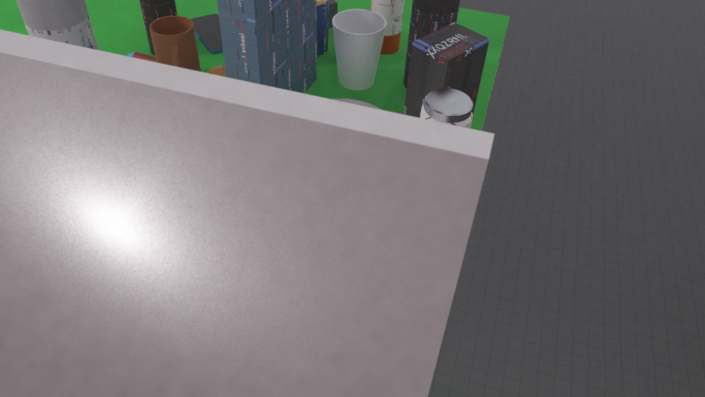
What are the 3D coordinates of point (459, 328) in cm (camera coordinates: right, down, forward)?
(31.8, 38.8, 175.9)

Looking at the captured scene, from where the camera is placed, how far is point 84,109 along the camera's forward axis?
0.320 meters

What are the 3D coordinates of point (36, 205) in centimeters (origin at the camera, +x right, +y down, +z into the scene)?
(-21.3, 0.5, 39.7)

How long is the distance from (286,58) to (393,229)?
659 millimetres

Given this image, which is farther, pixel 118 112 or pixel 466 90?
pixel 466 90

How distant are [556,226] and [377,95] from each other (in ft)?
4.234

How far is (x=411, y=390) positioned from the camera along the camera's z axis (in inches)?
16.06

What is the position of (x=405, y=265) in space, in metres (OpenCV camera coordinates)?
(0.029, 0.037, 0.325)

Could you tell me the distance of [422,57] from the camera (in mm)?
844

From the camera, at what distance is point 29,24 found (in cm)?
83.7

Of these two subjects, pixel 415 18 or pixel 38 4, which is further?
pixel 415 18

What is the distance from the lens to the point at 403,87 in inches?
41.43

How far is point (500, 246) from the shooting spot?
201.0 centimetres

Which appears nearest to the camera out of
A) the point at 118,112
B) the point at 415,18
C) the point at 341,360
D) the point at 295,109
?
the point at 295,109

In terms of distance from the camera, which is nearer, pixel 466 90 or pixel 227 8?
pixel 227 8

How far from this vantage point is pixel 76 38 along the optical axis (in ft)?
2.824

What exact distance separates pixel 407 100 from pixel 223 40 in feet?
0.941

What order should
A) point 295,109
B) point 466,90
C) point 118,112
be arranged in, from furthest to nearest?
point 466,90 → point 118,112 → point 295,109

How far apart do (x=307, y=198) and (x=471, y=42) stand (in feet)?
2.014

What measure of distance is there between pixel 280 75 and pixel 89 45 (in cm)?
28.8

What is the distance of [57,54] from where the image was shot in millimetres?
311

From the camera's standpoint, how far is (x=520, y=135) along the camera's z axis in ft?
8.108

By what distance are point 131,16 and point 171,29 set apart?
25.9cm
